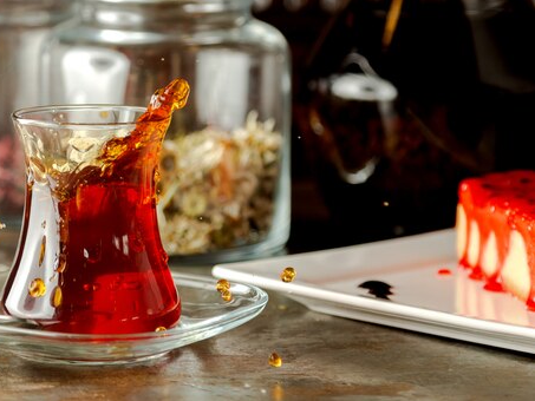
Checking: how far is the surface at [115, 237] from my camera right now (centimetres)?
It's 78.7 cm away.
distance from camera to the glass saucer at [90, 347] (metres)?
It's about 0.764 m away.
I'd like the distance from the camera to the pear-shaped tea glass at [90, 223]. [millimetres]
Somewhere near 787 mm.
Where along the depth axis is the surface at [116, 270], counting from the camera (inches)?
I'd say 30.9 in.
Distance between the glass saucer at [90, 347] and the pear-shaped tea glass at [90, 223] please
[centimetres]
Roughly 4.8 cm in a straight line.
